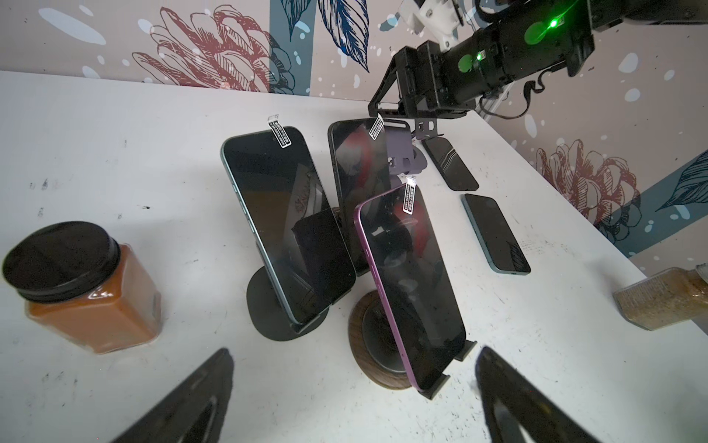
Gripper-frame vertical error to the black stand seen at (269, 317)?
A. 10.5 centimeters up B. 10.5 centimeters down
B
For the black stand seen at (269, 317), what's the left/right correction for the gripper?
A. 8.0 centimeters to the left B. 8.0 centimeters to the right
A
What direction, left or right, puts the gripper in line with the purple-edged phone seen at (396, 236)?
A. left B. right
B
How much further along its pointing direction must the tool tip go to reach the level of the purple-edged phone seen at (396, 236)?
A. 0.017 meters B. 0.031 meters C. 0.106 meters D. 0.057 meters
C
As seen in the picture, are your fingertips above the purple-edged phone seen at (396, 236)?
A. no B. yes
A
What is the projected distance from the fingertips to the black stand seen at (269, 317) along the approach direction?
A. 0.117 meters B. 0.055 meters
A
